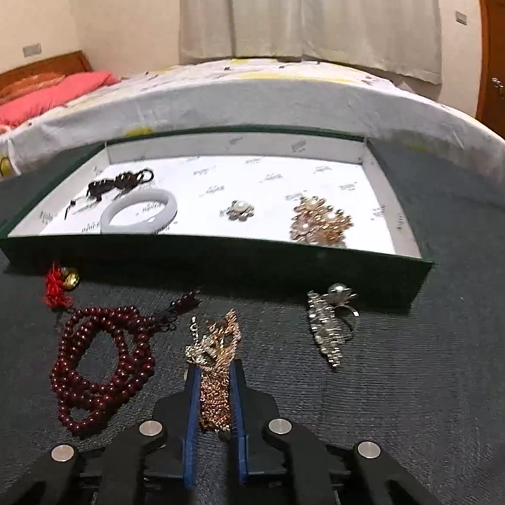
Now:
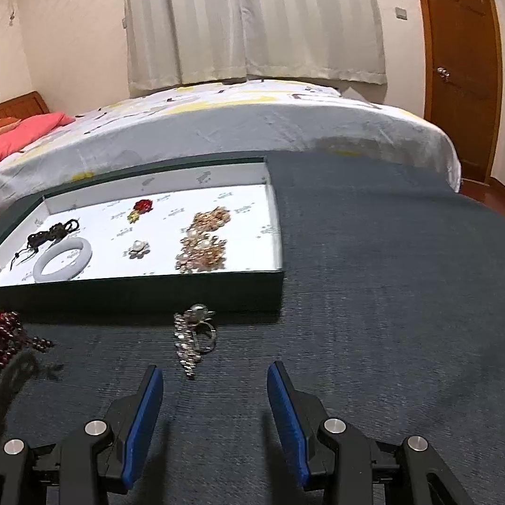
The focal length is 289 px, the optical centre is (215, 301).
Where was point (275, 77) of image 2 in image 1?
[330, 61]
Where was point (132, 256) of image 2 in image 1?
[232, 217]
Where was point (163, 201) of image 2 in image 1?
[254, 164]
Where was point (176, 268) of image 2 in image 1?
[294, 239]
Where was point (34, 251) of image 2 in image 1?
[96, 200]
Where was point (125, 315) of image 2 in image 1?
[238, 286]
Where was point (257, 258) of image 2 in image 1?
[376, 241]
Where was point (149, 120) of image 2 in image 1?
[220, 82]
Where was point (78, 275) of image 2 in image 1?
[164, 230]
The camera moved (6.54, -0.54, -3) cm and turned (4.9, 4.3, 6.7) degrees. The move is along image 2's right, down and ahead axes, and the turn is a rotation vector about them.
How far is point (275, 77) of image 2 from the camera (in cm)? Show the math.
Match in image 1: (330, 61)
Lens distortion: too large to triangulate
Depth by eye ≈ 135.2 cm
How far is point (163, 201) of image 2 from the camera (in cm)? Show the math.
Match in image 1: (254, 164)
Lens distortion: too large to triangulate
Depth by eye ≈ 32.4 cm
